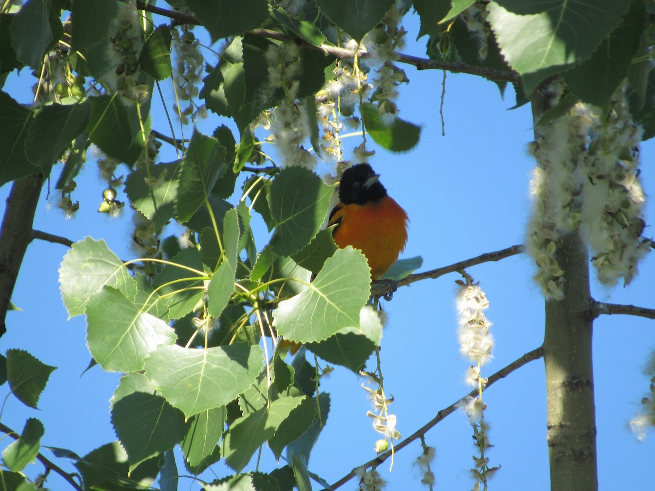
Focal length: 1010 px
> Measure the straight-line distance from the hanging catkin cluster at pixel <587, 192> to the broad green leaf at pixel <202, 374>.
27.6 centimetres.
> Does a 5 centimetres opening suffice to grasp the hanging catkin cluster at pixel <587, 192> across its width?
No.
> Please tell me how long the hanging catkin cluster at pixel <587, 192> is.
12.6 centimetres.
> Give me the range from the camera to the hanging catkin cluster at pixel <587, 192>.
65.8 centimetres.
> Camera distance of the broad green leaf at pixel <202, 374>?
65.7 centimetres.
